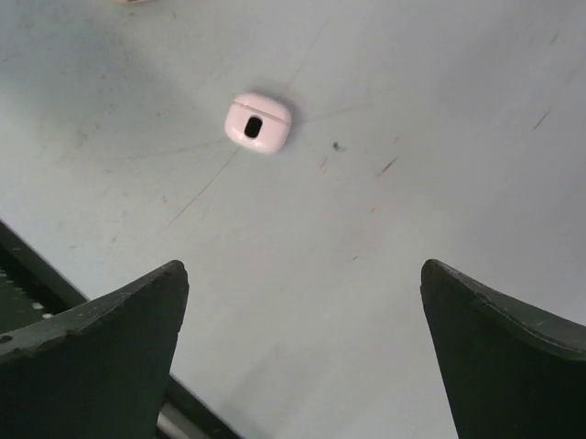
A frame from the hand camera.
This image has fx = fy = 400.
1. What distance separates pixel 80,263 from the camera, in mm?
361
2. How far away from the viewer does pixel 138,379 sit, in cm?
10.7
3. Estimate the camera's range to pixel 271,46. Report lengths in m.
0.348
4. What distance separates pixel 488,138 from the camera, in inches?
13.3
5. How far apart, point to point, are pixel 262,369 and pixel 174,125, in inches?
9.1
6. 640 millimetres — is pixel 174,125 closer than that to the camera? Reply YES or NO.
YES
